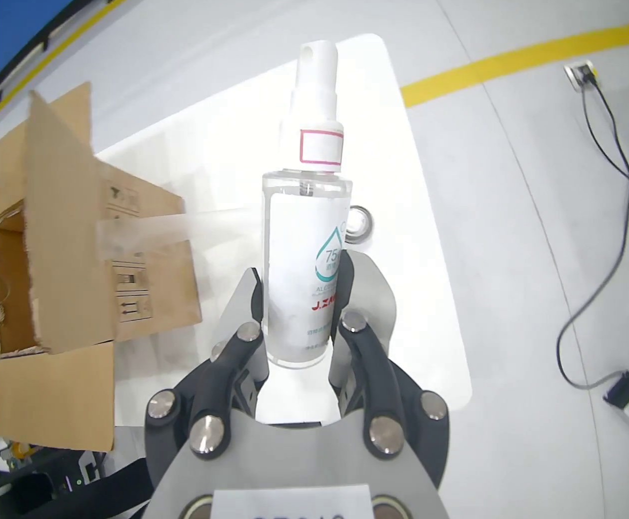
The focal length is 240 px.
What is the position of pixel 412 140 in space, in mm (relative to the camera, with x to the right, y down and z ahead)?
(146, -178, 364)

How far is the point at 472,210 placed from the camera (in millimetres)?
880

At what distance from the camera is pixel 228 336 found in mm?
85

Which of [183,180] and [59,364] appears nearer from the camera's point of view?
[59,364]

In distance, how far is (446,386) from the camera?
33.0cm

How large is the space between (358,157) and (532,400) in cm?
98.8

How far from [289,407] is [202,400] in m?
0.369

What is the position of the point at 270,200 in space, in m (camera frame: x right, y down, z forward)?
(-0.018, -0.022, 0.092)

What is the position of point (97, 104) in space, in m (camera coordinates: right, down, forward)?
(-1.353, -0.963, 1.369)

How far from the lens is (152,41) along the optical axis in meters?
1.321

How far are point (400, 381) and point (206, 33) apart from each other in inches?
72.50

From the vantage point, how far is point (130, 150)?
18.60 inches

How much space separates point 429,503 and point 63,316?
25.4 centimetres

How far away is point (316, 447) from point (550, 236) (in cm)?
111.3

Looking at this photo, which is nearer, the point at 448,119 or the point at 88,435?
the point at 88,435

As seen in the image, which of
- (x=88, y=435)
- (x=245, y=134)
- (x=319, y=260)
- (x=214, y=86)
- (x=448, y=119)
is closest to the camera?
(x=319, y=260)

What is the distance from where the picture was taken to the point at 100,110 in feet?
4.464

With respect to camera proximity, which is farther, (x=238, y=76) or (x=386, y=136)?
(x=238, y=76)

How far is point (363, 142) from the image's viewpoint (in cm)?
37.9

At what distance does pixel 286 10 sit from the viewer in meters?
1.144

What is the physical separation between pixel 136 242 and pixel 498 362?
1053 mm

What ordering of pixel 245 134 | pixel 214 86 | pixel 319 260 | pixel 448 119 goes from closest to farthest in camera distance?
pixel 319 260 < pixel 245 134 < pixel 448 119 < pixel 214 86

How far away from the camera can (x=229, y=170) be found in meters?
0.425
